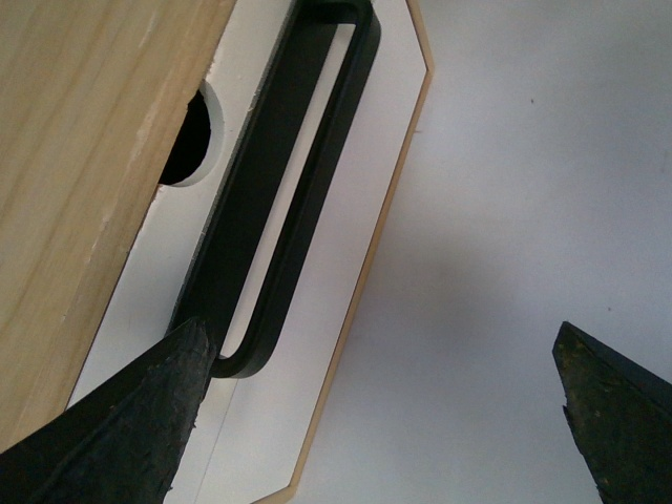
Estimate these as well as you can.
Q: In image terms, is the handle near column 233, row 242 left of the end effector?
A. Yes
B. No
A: A
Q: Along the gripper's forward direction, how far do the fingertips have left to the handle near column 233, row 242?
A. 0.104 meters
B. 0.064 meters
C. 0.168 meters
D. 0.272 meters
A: B
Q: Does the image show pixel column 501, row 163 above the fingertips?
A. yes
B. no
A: A
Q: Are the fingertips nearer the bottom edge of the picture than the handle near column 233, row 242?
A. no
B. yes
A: B
